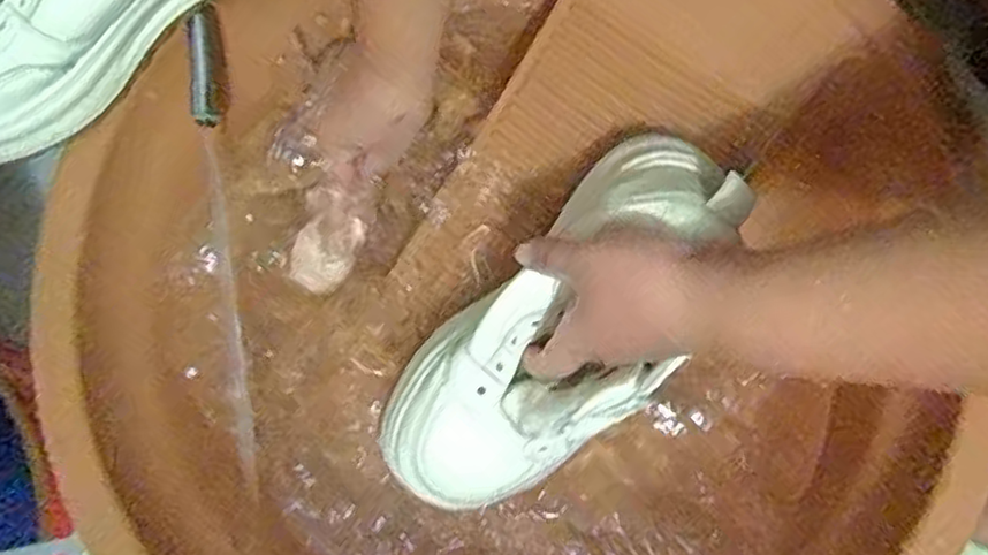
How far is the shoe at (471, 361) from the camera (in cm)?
40.1
